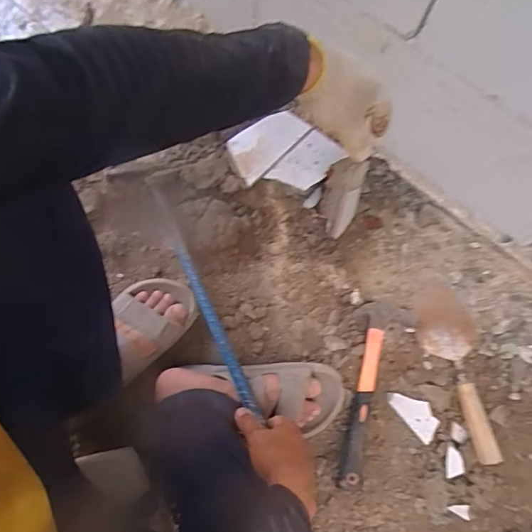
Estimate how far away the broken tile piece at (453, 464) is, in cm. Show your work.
Endpoints: (452, 445), (453, 479)
Physical span ~ 5.2 cm
Span in pixels = sqrt((453 - 452)**2 + (479 - 445)**2) = 34 px
Focal length ~ 450 px
Distance = focal length * physical span / span in pixels = 450 * 5.2 / 34 = 68.8 cm
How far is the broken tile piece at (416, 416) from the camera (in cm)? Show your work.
Endpoints: (389, 393), (432, 442)
Physical span ~ 10.2 cm
Span in pixels = sqrt((432 - 389)**2 + (442 - 393)**2) = 65 px
Distance = focal length * physical span / span in pixels = 450 * 10.2 / 65 = 70.6 cm
